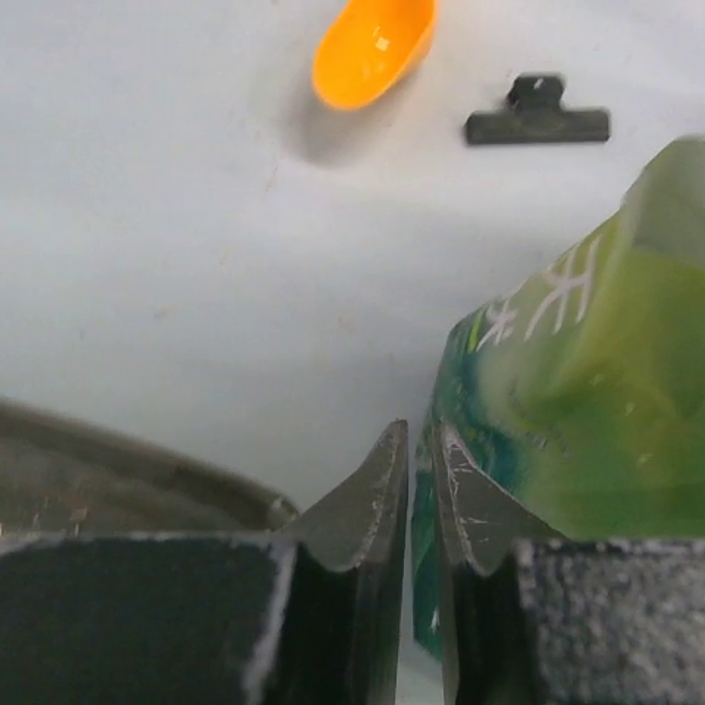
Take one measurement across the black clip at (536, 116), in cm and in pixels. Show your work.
Actual size ≈ 4.6 cm
Edges: (536, 75), (537, 142)
Size in pixels = √((537 − 536)² + (142 − 75)²) = 67 px
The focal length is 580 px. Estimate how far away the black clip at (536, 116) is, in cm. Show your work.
Distance = focal length × actual size / size in pixels = 580 × 4.6 / 67 = 39.8 cm
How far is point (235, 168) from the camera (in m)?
0.373
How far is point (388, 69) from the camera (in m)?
0.378
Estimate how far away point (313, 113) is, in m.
0.389
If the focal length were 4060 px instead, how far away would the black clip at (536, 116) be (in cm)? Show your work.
Distance = focal length × actual size / size in pixels = 4060 × 4.6 / 67 = 278.7 cm
